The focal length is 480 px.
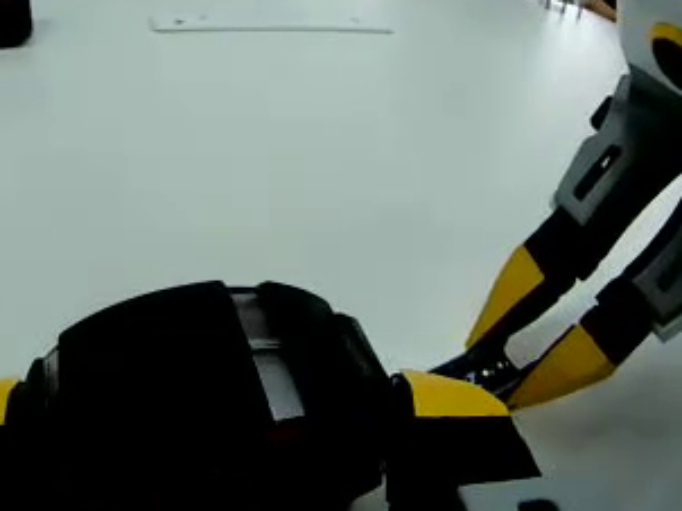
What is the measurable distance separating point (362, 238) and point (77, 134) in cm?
19.1

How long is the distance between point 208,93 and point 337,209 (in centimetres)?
15.7

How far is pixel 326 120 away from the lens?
0.349m

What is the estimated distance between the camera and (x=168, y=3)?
51.5 cm

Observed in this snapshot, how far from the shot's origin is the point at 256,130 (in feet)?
1.038

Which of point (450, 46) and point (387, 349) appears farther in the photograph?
point (450, 46)

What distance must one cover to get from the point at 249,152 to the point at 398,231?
107 millimetres

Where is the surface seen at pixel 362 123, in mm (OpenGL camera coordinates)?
(18, 100, -358)

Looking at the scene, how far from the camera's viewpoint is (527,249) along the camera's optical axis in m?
0.190

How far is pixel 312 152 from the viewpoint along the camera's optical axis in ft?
1.016

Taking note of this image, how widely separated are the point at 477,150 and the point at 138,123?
0.258 metres

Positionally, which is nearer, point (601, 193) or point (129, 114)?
point (601, 193)

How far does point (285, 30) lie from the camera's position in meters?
0.504

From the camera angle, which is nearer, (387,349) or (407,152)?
(387,349)

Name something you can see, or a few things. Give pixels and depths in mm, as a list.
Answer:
- case (213, 437): 80 mm

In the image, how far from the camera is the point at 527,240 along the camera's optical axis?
7.55 inches

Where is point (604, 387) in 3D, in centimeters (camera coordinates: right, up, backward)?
(13.6, -7.2, -21.1)

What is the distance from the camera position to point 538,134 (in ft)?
1.384
